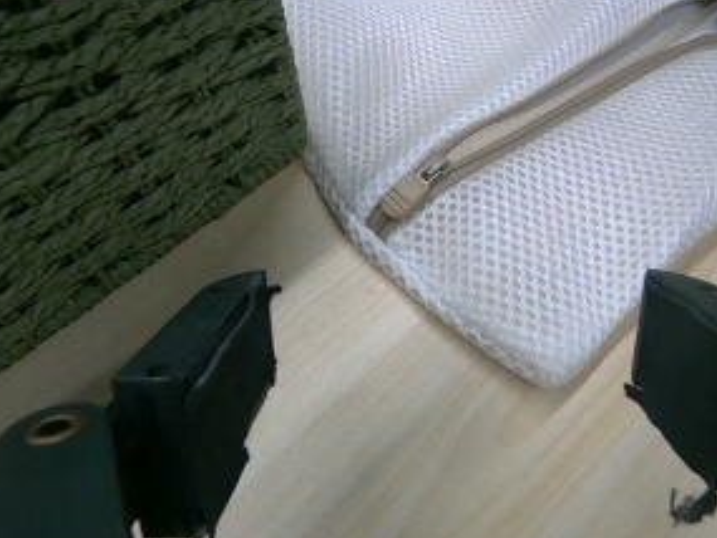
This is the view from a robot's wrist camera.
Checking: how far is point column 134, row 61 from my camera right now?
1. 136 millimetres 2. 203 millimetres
1. 136 millimetres
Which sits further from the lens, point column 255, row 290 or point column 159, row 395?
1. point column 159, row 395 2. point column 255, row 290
2. point column 255, row 290
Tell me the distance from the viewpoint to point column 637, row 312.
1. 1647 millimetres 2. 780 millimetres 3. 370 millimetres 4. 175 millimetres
4. 175 millimetres
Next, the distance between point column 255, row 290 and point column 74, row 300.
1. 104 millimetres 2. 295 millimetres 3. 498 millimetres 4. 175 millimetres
1. 104 millimetres
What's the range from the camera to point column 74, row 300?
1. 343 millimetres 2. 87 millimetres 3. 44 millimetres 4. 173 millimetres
4. 173 millimetres
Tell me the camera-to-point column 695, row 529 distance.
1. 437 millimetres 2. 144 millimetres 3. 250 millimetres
2. 144 millimetres
